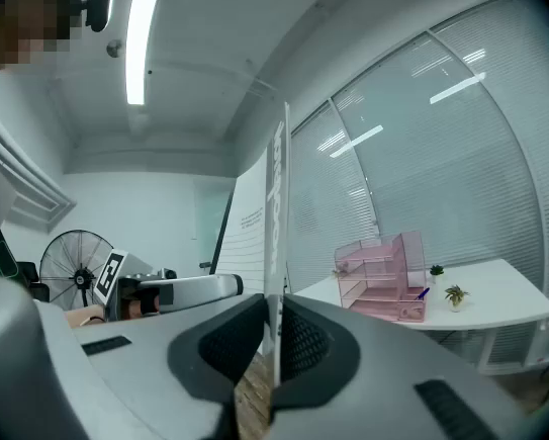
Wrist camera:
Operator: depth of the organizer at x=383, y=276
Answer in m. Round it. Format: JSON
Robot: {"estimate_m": 0.6}
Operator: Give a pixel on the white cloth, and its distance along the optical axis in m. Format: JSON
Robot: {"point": null, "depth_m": null}
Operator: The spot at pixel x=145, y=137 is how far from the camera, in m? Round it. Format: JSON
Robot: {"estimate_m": 1.9}
